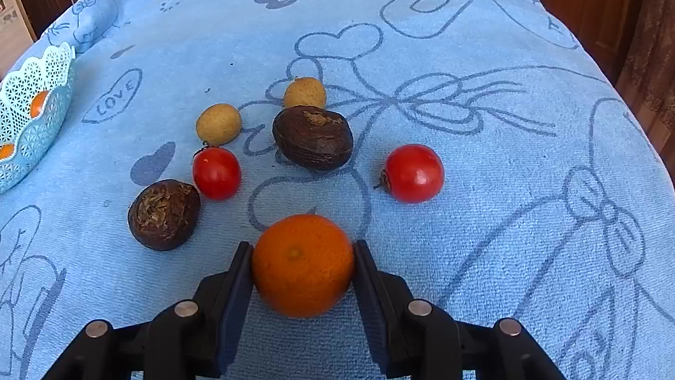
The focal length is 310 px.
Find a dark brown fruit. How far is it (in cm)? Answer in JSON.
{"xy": [314, 137], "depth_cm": 14.8}
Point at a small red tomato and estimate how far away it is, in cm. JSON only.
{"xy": [217, 171], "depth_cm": 14.8}
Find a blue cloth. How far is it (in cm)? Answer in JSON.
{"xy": [555, 223], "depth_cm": 11.5}
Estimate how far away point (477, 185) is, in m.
0.140
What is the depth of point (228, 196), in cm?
15.5
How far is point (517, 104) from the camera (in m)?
0.171
